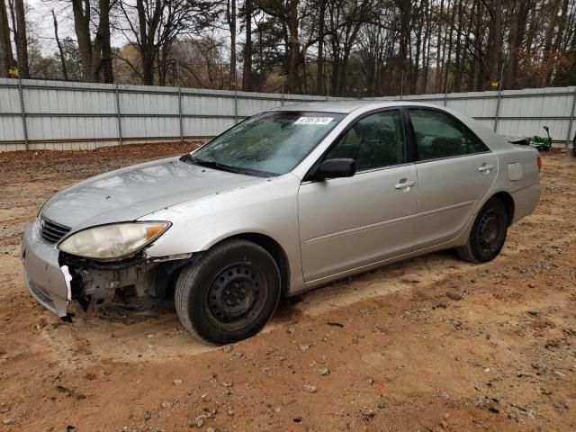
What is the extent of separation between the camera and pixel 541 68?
75.1ft

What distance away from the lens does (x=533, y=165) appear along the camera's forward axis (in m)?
4.79

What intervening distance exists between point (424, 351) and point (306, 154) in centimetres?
156

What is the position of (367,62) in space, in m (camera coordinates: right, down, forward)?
(7.27, -14.01, 40.50)

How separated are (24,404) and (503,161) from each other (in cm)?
438

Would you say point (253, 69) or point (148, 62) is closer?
point (148, 62)

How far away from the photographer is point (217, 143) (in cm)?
407

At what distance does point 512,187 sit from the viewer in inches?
177

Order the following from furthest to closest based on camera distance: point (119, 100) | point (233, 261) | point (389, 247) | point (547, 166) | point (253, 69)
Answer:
point (253, 69) > point (119, 100) > point (547, 166) > point (389, 247) > point (233, 261)

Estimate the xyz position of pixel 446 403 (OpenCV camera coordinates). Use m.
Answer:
(0.85, 1.01, 2.38)

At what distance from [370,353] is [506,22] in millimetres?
33595

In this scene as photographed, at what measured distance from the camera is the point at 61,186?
858 centimetres

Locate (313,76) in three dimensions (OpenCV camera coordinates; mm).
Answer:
(2627, -14239, 45438)

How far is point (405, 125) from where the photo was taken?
3795 mm

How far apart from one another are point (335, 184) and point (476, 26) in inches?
1233

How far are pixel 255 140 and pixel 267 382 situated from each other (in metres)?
1.94

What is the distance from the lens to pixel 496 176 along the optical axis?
4340 mm

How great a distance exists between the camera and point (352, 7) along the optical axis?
92.1 ft

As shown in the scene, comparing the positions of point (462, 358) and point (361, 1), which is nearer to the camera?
point (462, 358)

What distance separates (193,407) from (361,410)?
0.88 meters

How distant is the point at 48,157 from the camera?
521 inches

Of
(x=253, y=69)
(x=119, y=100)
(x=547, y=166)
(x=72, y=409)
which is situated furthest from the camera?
(x=253, y=69)

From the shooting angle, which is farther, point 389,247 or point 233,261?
point 389,247
